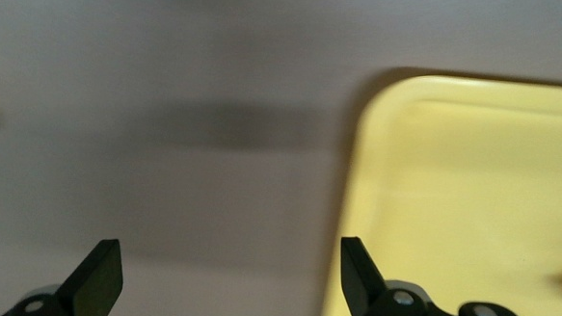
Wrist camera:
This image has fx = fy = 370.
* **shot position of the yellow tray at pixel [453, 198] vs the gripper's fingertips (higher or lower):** higher
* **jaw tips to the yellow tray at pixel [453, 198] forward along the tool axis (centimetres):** 10
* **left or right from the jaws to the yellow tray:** right
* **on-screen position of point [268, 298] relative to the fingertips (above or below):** below
